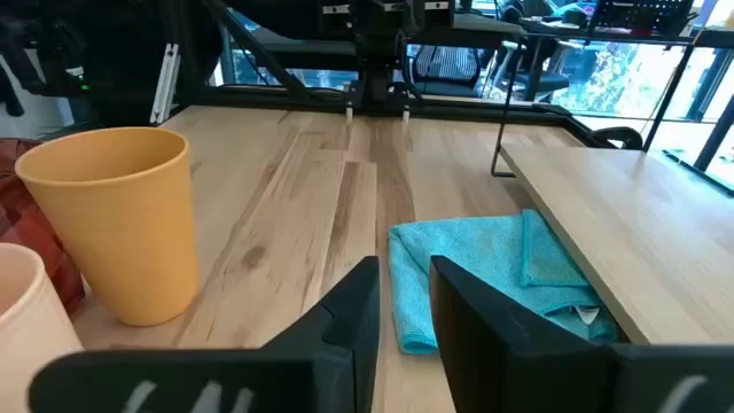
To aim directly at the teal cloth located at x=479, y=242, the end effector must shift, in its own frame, down.
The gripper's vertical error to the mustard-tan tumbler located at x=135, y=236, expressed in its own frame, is 1.4 in down.
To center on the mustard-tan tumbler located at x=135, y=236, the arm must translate left.
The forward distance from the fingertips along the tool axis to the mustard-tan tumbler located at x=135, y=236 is 3.9 in.
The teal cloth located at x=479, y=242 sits 10.1 in from the gripper's fingertips.
